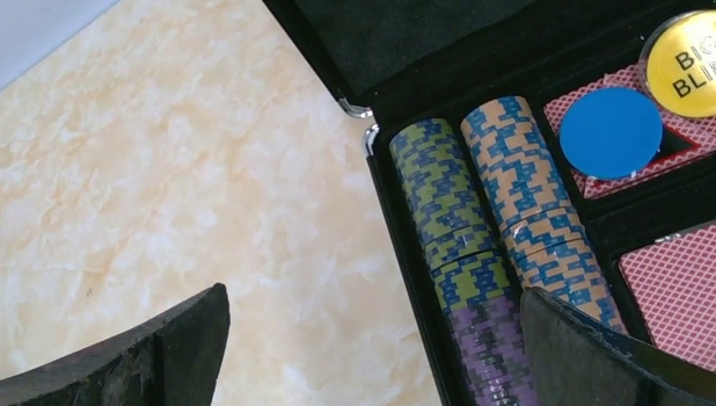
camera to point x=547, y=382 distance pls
Maybe 12.0 cm.
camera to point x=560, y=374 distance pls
Maybe 11.2 cm.
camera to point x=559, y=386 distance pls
Maybe 11.2 cm.
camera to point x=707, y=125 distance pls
Maybe 24.6 cm.
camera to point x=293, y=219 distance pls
Maybe 36.0 cm.
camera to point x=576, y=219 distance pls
Maybe 24.1 cm.
